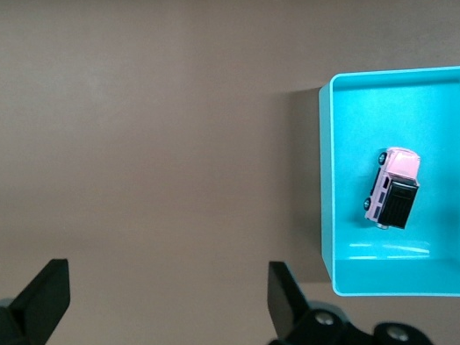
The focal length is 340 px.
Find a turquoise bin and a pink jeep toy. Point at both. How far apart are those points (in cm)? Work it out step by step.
Turquoise bin: pixel (415, 109), depth ≈ 55.3 cm
Pink jeep toy: pixel (388, 205), depth ≈ 53.0 cm
Difference across the image ≈ 16.5 cm
Depth difference = 55.3 − 53.0 = 2.3 cm
Distance = √(difference across the image² + depth difference²) = √(16.5² + 2.3²) = 16.7 cm
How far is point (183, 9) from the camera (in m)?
0.577
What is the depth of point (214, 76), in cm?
58.3
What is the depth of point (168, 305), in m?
0.636
